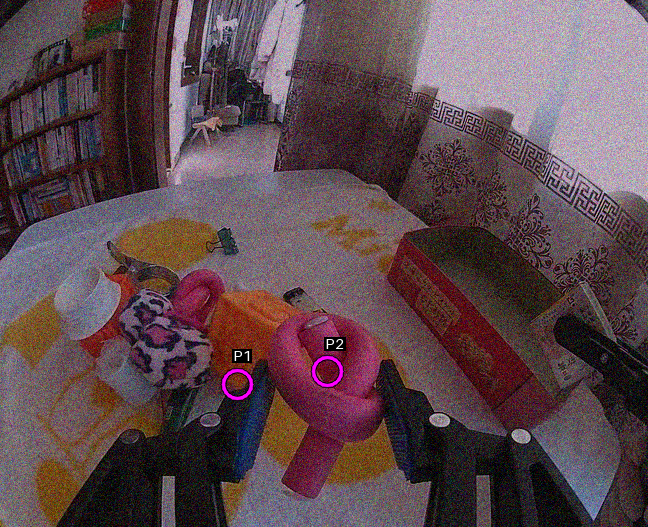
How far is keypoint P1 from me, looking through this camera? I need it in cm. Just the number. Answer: 17
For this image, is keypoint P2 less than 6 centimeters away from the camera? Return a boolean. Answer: False
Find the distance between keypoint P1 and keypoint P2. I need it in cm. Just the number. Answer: 9
